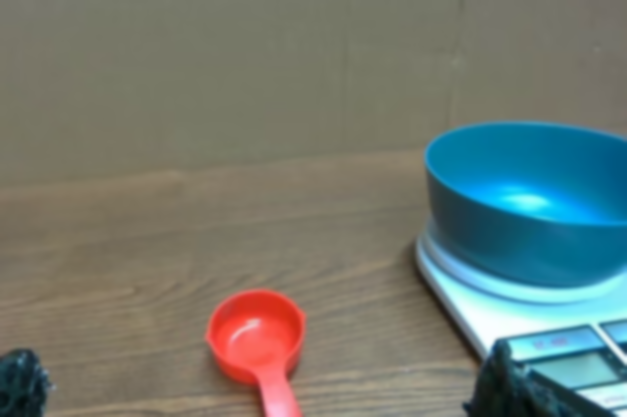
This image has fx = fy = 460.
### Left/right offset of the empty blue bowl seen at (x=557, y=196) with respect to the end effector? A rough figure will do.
right by 25 cm

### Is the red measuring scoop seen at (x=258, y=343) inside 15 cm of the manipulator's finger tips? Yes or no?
no

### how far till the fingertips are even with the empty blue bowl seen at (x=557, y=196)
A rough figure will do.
28 cm

